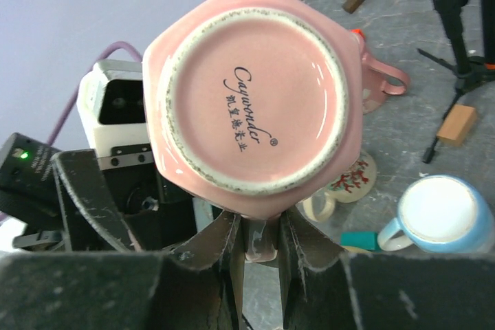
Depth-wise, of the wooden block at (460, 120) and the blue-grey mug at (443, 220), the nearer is the blue-grey mug.
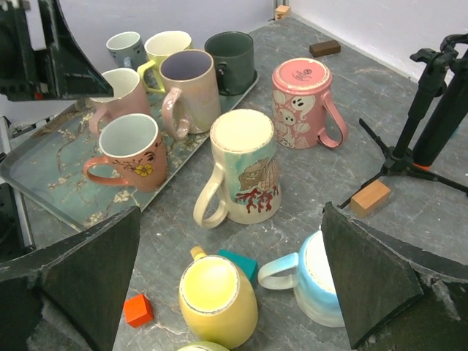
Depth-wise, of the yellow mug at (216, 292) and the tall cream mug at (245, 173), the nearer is the yellow mug.
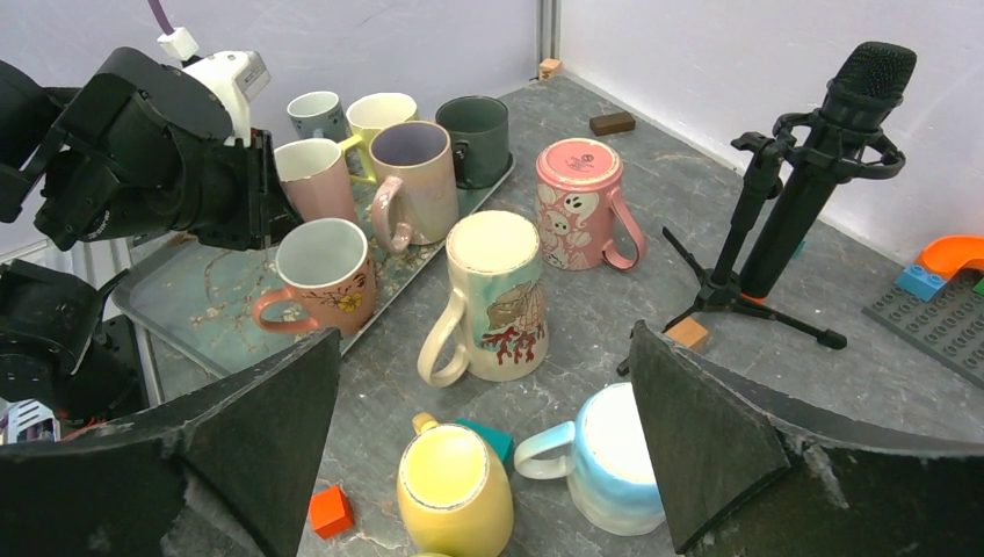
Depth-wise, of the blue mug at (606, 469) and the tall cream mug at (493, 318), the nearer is the blue mug.
